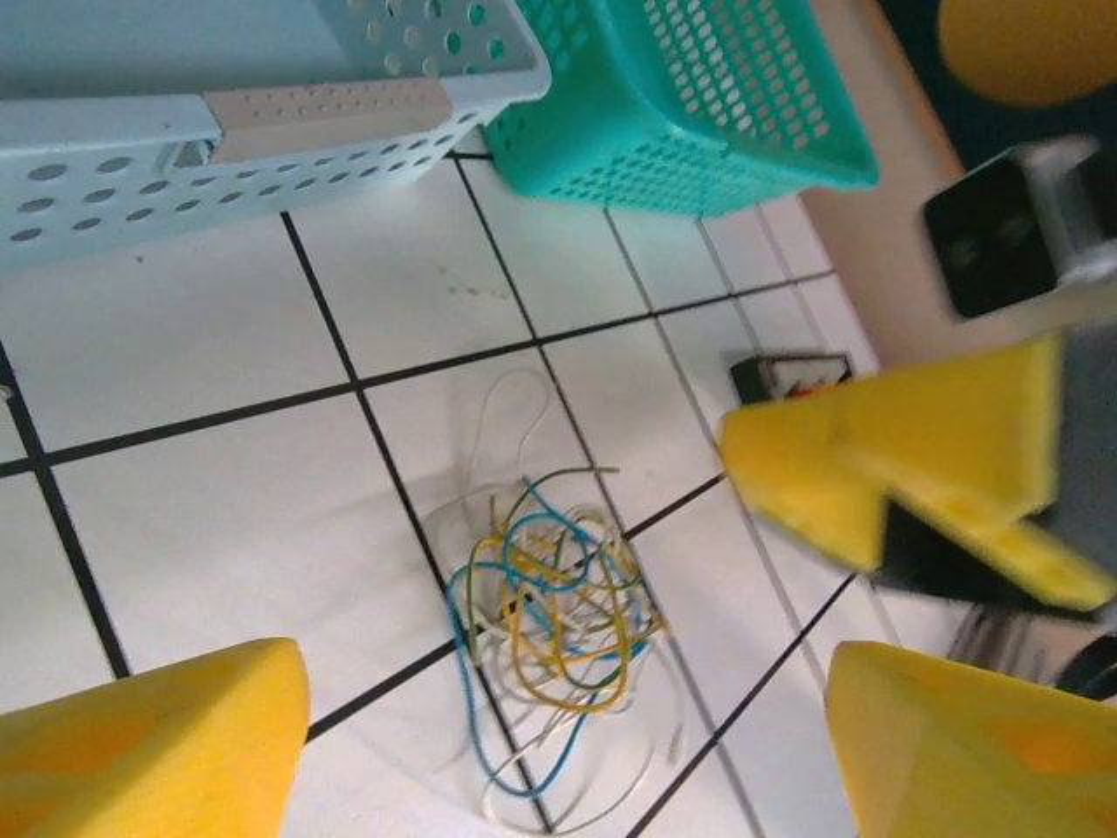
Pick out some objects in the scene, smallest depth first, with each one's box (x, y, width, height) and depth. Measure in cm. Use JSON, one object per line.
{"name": "light blue plastic basket", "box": [0, 0, 550, 269], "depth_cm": 14.2}
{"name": "teal plastic basket", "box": [485, 0, 393, 216], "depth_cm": 27.3}
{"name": "tangled colored wire", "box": [447, 470, 234, 361], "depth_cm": 27.4}

